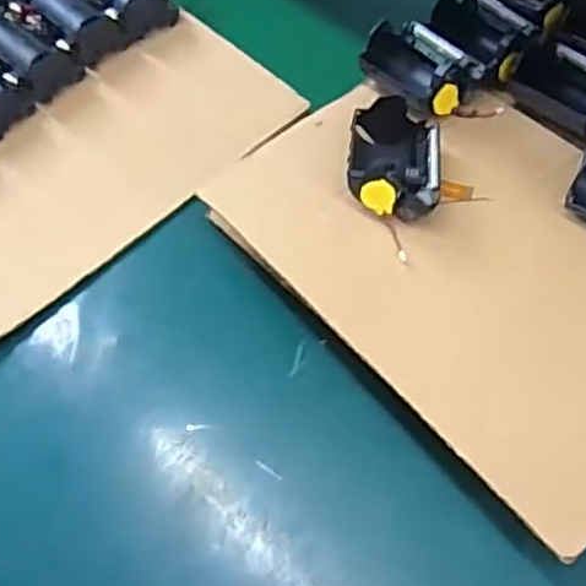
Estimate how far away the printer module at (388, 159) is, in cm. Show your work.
Edge pixels: (394, 95), (394, 218)
Real span ≈ 7.4 cm
Span in pixels = 218 - 95 = 123 px
Focal length ≈ 740 px
Distance from the camera = focal length * real span / span in pixels = 740 * 7.4 / 123 = 44.5 cm
